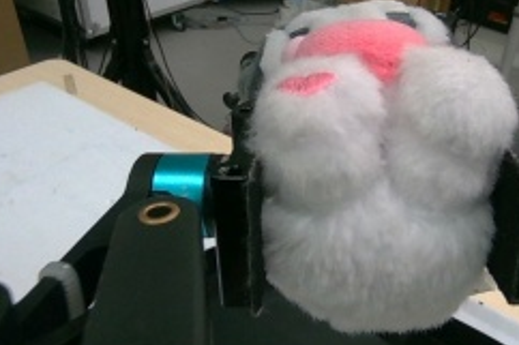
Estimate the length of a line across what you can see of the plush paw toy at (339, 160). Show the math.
Actual size ≈ 4.6 cm
Endpoints: (247, 145), (494, 187)
Size in the image = √((494 − 247)² + (187 − 145)²) = 251 px
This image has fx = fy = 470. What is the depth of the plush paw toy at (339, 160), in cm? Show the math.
Depth = focal length × actual size ÷ size in the image = 470 × 4.6 ÷ 251 = 8.6 cm
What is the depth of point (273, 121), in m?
0.083
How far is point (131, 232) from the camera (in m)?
0.064
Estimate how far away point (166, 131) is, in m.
0.558
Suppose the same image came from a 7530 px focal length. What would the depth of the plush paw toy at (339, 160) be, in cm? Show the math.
Depth = focal length × actual size ÷ size in the image = 7530 × 4.6 ÷ 251 = 138.0 cm
